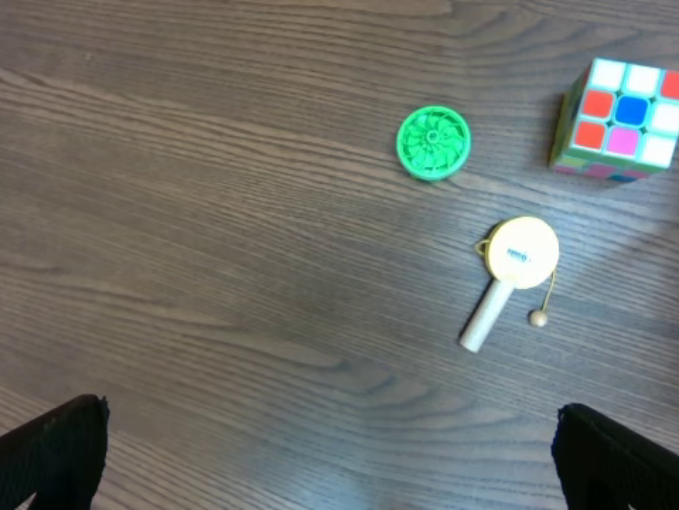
Tell me whether the colour cube at pixel x=624, y=119 is closer to the camera than the green disc at pixel x=433, y=142. (yes/no) Yes.
Report the depth value at the spot at x=604, y=196. Give it in centimeters. ~32.3 cm.
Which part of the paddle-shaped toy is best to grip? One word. Handle
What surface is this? Brown wood-grain surface
Going by depth from the camera, is the spot at x=53, y=81 the nearer one relative to the spot at x=565, y=373? (yes/no) No.
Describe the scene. A few small toys lie towards the right of a wooden surface: a round green piece with a swirling pattern, a puzzle cube with coloured squares, and a cream drum-like toy with a handle and a bead on a string. Two black gripper fingers reach in at the lower corners. Much of the left side is empty.
The cream paddle toy at pixel x=512, y=269 — depth, in centimeters? ~31.7 cm.
